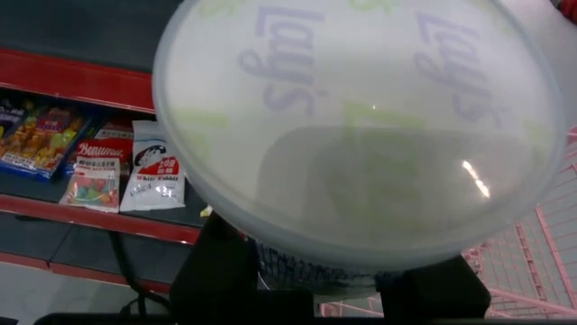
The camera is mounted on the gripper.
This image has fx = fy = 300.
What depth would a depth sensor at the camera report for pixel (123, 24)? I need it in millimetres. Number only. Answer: 334
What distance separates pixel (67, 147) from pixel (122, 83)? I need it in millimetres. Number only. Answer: 511
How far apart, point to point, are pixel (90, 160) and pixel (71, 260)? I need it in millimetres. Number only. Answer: 501
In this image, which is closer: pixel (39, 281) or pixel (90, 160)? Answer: pixel (90, 160)
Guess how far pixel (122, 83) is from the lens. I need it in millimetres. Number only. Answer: 297
